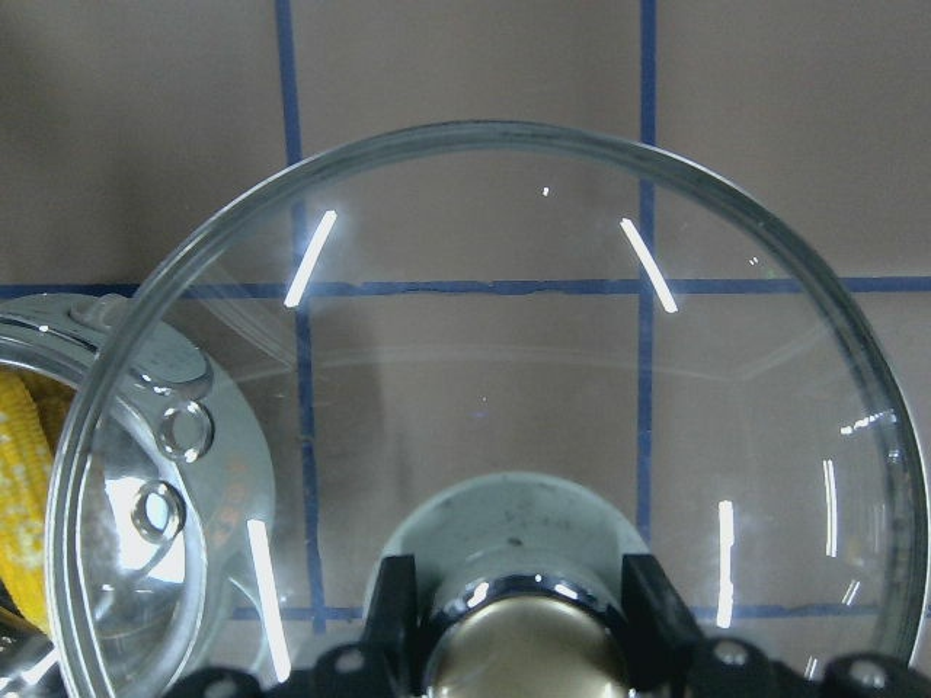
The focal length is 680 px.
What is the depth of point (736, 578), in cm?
47.6
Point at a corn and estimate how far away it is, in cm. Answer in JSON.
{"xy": [24, 442], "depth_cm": 40.0}
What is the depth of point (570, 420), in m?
0.474
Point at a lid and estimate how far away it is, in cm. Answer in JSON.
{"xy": [441, 306], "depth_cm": 46.3}
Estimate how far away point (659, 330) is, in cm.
46.2
